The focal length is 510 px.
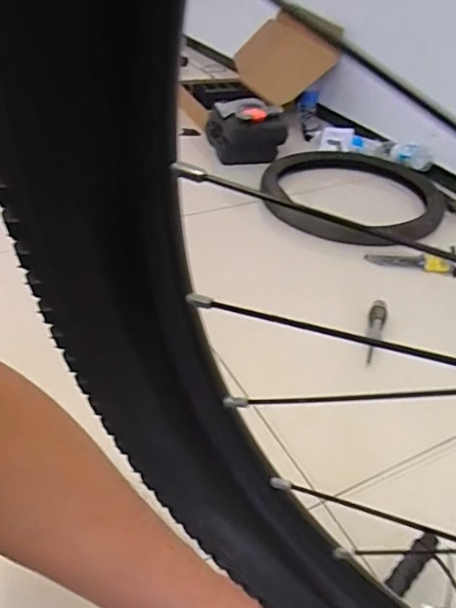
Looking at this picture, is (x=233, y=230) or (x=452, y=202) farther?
(x=452, y=202)

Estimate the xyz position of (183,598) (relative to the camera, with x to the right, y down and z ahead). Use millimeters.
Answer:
(-26, 168, 287)

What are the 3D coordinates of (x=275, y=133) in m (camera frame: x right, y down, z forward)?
(0.132, -0.473, 1.426)

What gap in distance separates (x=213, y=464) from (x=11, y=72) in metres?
0.157

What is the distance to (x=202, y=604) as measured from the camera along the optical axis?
0.290 meters

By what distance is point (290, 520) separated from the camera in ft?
0.696

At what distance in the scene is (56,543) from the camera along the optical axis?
0.920 ft

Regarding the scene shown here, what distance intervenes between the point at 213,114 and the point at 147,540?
4.556 ft

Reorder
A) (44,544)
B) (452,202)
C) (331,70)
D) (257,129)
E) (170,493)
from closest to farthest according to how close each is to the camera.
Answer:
1. (170,493)
2. (44,544)
3. (452,202)
4. (257,129)
5. (331,70)

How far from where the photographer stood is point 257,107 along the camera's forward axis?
1.448 metres

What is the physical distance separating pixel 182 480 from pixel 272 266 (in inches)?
36.99

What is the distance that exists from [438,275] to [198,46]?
1326mm

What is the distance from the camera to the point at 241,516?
0.707ft

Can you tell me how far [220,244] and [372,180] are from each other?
0.505 meters

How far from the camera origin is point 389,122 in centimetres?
171.7

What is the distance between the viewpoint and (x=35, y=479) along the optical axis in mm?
273

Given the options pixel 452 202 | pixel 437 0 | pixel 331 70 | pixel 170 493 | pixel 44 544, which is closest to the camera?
pixel 170 493

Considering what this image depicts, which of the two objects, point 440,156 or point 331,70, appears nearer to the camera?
point 440,156

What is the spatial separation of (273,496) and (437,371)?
733 mm

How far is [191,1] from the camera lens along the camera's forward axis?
184.3 centimetres

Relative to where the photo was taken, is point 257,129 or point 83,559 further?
point 257,129

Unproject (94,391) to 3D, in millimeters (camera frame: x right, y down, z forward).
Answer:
(-52, 34, 197)

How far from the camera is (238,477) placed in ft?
0.680
